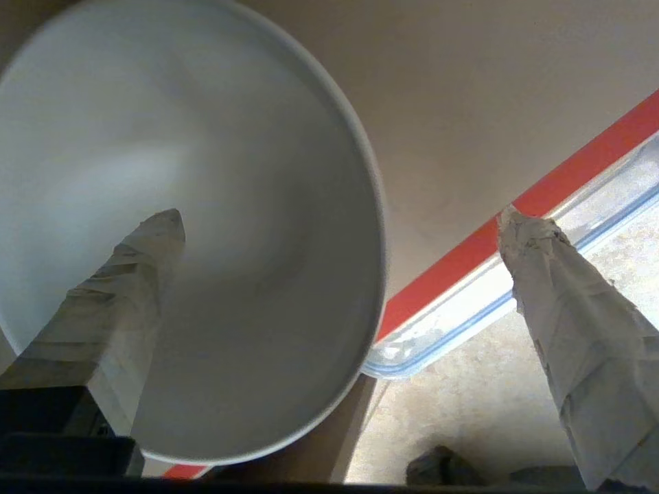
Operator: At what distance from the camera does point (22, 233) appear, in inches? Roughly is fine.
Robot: Depth: 5 inches.
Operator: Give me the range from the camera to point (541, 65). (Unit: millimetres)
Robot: Roughly 138 millimetres.
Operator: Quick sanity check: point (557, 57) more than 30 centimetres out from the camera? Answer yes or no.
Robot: no
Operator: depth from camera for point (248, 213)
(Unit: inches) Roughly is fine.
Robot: 6 inches.
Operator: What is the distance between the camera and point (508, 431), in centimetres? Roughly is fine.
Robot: Looks like 66 centimetres.
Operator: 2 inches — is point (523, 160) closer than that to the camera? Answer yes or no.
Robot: no
